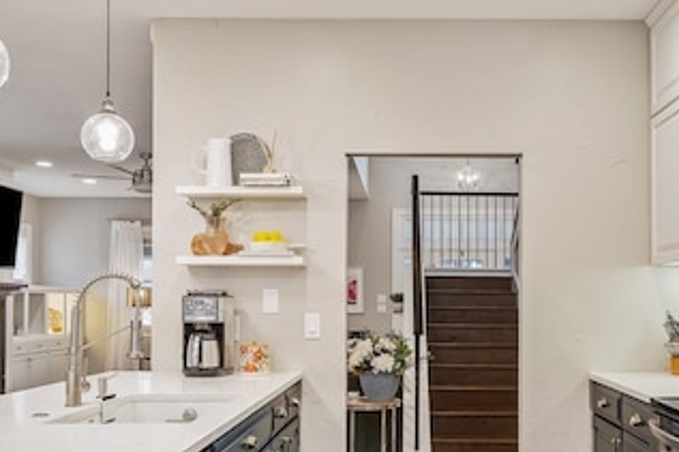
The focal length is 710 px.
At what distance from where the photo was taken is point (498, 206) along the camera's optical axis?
9386mm

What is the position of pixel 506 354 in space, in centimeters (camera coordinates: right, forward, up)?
(150, 614, -115)

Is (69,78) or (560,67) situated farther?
(69,78)

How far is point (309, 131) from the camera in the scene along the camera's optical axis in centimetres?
387

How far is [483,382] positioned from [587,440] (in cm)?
230

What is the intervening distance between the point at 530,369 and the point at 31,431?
2.49m

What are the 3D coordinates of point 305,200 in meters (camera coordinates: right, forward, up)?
(-0.17, 3.84, 0.13)

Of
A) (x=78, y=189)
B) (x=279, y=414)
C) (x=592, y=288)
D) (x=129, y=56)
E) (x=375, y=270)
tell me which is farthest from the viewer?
(x=78, y=189)

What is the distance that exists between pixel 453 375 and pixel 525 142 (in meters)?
2.75

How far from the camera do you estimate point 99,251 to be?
10.0m

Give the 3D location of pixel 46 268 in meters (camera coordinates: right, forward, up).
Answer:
(-3.88, 10.03, -0.62)

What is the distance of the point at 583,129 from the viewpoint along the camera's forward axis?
3.73m

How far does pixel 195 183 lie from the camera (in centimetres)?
389

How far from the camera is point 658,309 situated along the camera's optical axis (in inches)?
141

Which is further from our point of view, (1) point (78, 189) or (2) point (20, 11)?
(1) point (78, 189)

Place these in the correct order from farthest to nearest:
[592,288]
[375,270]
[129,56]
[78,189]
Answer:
[78,189] → [375,270] → [129,56] → [592,288]

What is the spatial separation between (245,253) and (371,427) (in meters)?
1.99

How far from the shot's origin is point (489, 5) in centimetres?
363

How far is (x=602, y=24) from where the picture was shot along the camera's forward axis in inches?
149

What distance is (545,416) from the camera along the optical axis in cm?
356

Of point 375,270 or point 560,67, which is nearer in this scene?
point 560,67

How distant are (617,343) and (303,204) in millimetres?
1833

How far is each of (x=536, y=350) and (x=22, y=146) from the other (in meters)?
5.69
